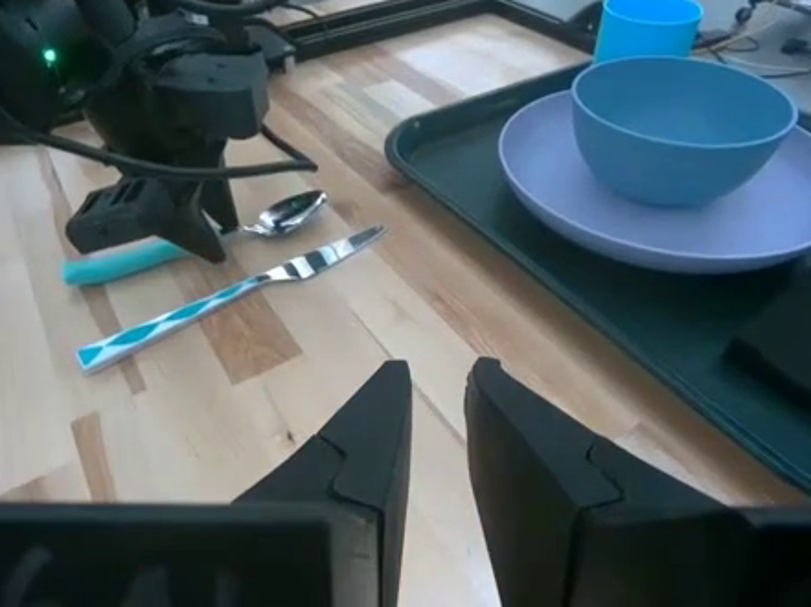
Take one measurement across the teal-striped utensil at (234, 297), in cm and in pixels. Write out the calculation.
Actual size ≈ 21.7 cm
Endpoints: (79, 363), (379, 237)
Size in the image = √((379 − 79)² + (363 − 237)²) = 325 px
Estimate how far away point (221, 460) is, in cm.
31.2
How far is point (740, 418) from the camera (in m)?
0.318
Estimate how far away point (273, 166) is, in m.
0.480
